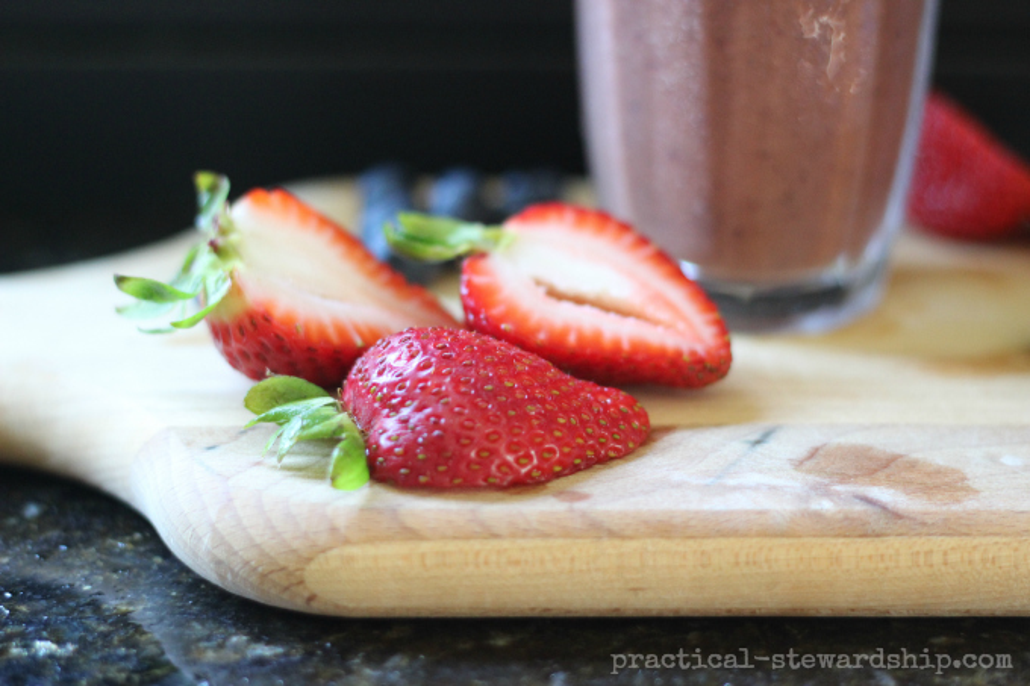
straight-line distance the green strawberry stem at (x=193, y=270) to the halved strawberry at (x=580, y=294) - 54 mm
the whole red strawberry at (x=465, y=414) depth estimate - 190 mm
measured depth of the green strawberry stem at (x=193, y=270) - 214 mm
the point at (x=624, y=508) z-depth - 186 mm
